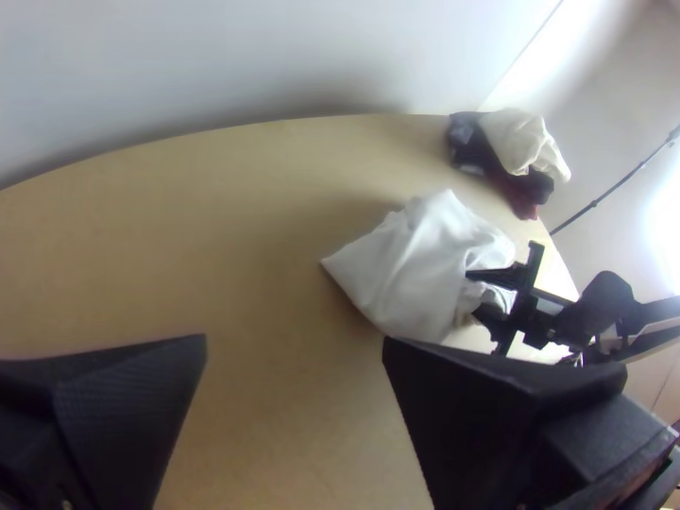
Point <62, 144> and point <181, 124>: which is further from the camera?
point <181, 124>
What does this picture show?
A black robotic gripper is holding a white cloth on a light wooden-coloured table, with a small pile of other fabric near the table's edge.
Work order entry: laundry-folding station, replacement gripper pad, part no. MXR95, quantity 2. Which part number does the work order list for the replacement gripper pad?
The part number listed is MXR95.
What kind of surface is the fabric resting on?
A light tan tabletop
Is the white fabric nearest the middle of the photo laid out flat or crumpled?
It is crumpled.
